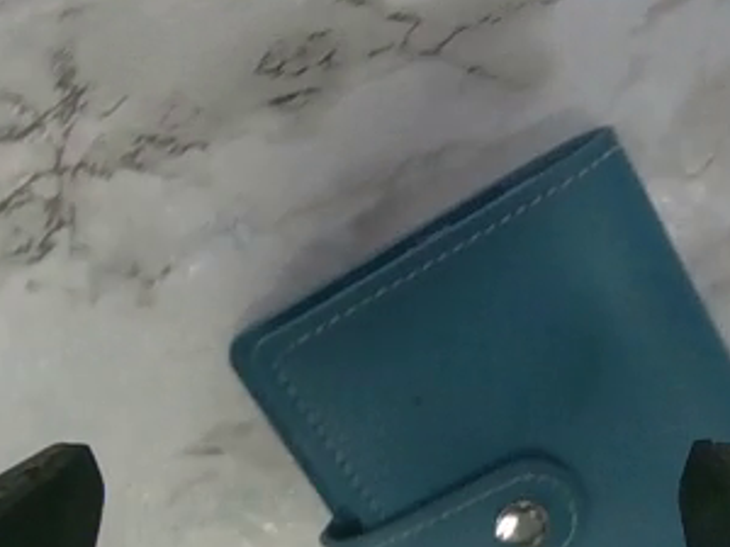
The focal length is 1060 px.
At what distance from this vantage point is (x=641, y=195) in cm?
17.9

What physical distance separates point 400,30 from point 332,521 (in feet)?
0.294

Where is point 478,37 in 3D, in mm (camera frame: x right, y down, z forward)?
(20, -41, 185)

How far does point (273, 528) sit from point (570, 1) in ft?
0.372

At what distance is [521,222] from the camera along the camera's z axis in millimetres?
177

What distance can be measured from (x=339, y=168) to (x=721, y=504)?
91 millimetres

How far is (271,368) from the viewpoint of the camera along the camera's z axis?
0.610ft

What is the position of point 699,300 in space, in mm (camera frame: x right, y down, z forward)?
(60, 5, 183)

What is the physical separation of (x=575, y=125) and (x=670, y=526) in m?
0.076

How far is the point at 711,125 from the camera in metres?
0.188

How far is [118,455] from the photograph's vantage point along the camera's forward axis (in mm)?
203

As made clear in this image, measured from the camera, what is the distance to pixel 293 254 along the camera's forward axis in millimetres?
194

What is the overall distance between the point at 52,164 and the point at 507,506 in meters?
0.100

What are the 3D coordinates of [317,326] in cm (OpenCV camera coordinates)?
(-0.8, 0.9, 18.2)

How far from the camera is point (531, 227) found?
0.177 m

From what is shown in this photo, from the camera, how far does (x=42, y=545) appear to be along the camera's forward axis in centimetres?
12.8

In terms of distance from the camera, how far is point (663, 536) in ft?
0.622

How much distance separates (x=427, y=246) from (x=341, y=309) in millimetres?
18
